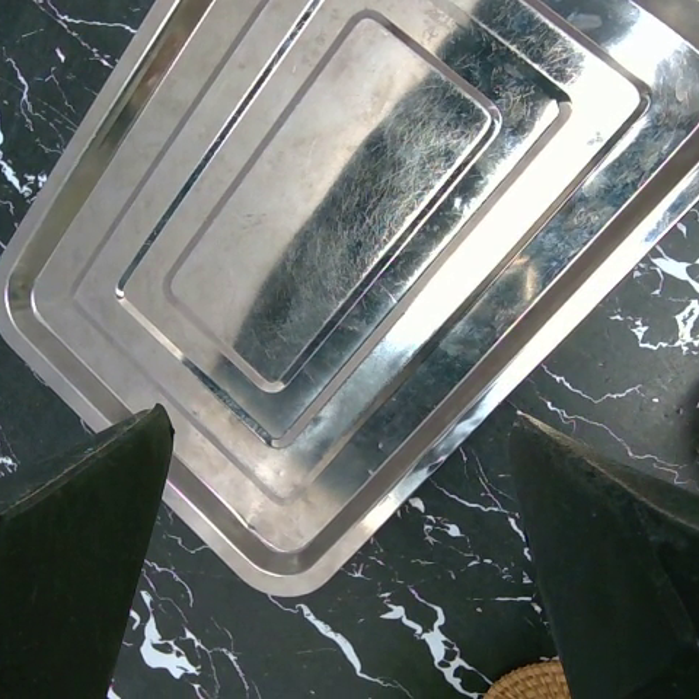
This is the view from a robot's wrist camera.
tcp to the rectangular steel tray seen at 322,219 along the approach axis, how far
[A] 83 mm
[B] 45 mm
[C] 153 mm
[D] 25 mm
[C] 153 mm
